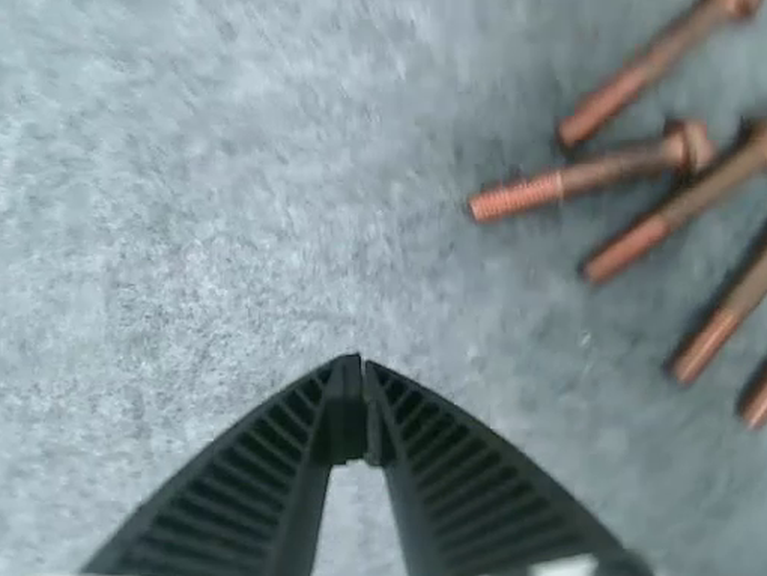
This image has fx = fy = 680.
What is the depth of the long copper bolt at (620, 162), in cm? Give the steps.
Real size ≈ 7.2 cm
Edges: (471, 198), (710, 141)
Size in the image = sqrt((710 - 471)^2 + (198 - 141)^2) = 246 px
Distance = focal length * real size / size in the image = 680 * 7.2 / 246 = 19.9 cm
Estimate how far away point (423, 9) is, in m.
0.22
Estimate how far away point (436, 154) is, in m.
0.22
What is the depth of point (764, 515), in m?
0.21
